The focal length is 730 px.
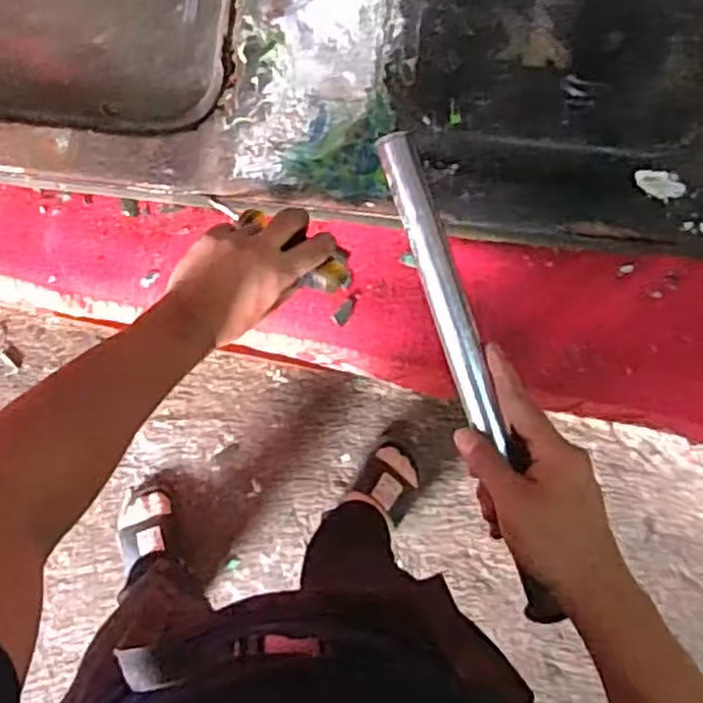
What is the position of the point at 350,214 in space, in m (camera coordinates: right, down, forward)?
(-0.007, -0.124, 0.649)

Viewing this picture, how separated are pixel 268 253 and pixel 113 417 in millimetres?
167

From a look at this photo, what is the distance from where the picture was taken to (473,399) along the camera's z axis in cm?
52.3

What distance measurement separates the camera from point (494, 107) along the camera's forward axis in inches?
26.05

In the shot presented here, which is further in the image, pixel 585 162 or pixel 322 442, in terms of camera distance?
pixel 322 442

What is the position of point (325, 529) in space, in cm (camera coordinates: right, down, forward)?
(-5.7, 28.0, 122.6)

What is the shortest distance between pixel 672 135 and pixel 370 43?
274 mm

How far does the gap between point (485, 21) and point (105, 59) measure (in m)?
0.35

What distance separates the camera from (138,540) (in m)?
1.25

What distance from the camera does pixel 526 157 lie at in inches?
26.31

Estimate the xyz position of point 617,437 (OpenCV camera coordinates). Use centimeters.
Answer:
(44.7, 14.0, 143.8)

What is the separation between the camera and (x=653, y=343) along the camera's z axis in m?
0.74

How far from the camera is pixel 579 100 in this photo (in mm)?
672

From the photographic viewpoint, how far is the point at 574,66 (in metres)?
0.68

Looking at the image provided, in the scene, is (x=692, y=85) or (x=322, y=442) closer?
(x=692, y=85)

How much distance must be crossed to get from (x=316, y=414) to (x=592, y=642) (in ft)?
2.99

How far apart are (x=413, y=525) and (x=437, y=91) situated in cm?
92.1

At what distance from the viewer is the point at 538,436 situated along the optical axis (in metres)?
0.50

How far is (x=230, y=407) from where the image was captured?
1.34 metres

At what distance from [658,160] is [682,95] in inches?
2.58
